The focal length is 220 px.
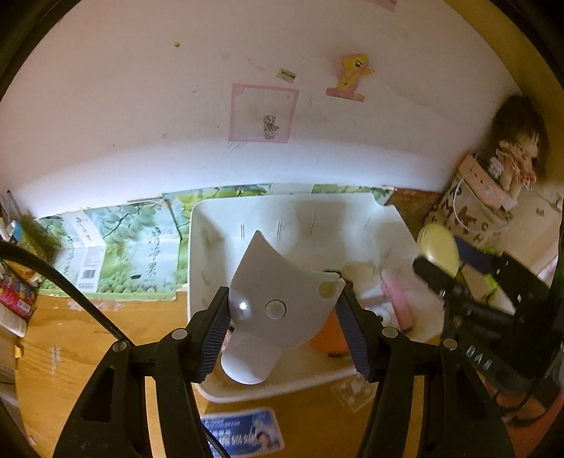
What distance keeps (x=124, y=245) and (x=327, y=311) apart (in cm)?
36.4

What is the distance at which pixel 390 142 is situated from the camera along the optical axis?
0.871 ft

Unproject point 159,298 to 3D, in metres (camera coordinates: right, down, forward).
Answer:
(-0.179, 0.092, 0.269)

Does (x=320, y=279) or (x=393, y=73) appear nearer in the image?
(x=320, y=279)

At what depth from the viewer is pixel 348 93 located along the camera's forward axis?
0.203m

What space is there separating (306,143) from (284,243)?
0.167 metres

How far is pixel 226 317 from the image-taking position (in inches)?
3.97

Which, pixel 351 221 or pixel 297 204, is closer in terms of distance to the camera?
pixel 297 204

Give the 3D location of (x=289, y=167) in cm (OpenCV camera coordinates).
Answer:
(0.9, -9.0, 27.5)

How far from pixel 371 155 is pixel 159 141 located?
0.282 meters

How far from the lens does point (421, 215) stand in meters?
0.436

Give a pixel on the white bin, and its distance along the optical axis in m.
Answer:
[201,246], 0.282 m

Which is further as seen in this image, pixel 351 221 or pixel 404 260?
pixel 351 221

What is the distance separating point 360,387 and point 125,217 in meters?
0.420

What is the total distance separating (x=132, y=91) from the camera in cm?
14.5

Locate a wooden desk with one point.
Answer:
[71,352]

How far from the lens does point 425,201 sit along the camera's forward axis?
399 millimetres

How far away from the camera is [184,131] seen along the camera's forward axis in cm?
20.3

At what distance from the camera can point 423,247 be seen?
14.7cm
